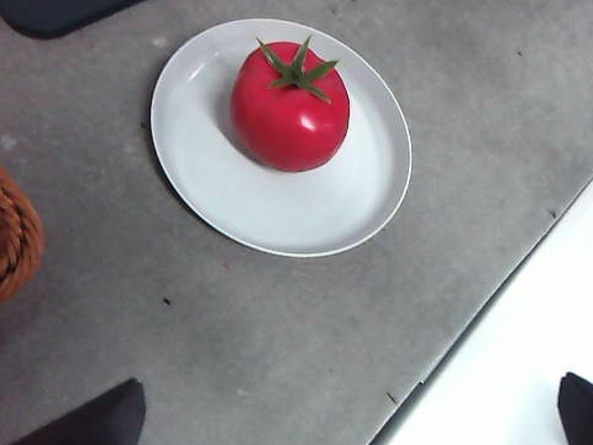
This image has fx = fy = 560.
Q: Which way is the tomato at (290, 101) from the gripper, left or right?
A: The answer is left.
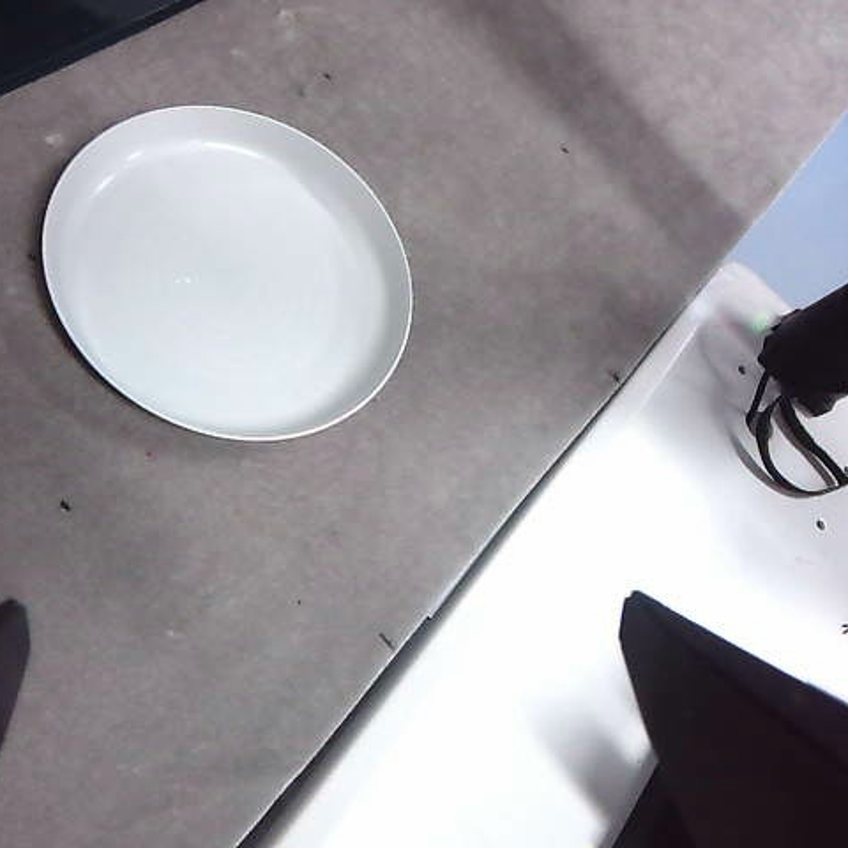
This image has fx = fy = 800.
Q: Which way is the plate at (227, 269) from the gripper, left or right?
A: The answer is left.
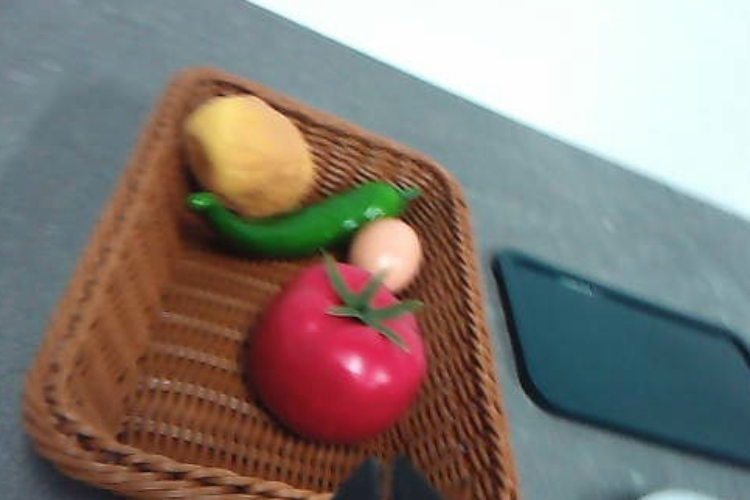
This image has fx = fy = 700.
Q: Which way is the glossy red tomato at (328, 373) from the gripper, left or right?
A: The answer is left.
